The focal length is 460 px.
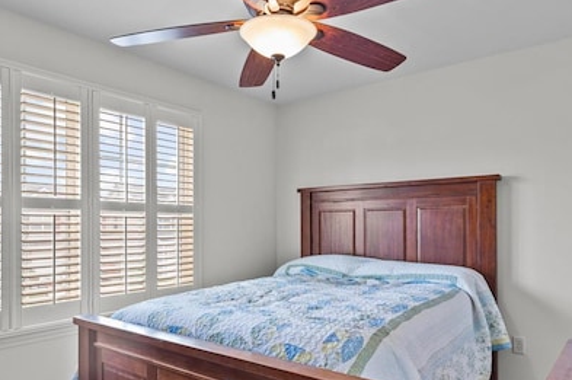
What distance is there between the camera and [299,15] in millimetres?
2006

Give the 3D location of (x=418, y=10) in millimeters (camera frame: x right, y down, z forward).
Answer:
(767, -1031, 2782)

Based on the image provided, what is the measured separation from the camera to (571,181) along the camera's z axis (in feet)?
10.3

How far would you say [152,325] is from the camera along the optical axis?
7.24ft

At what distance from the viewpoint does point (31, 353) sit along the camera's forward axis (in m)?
2.68

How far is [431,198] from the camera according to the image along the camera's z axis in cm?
361

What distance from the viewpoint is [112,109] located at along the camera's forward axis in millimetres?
3201

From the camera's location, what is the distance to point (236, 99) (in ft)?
14.0

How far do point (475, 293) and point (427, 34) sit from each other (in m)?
1.72

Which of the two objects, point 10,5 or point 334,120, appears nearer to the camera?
point 10,5

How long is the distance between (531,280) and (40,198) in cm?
331

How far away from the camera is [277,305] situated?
238 cm

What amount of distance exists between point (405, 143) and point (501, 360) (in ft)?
5.99

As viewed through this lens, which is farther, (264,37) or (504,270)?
(504,270)

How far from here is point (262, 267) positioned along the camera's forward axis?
4429mm

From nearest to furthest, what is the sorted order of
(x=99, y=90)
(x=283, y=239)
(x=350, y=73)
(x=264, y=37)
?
1. (x=264, y=37)
2. (x=99, y=90)
3. (x=350, y=73)
4. (x=283, y=239)

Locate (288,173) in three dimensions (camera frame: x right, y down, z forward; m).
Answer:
(0.02, -0.15, 4.62)

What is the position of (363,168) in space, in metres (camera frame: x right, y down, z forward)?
(0.68, -0.18, 4.11)

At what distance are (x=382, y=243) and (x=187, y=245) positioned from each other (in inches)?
63.3

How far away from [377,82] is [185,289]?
2379 millimetres

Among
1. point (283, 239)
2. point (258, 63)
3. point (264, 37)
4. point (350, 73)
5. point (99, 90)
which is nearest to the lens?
point (264, 37)

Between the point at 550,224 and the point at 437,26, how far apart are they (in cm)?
154

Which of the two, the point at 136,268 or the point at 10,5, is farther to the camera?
the point at 136,268
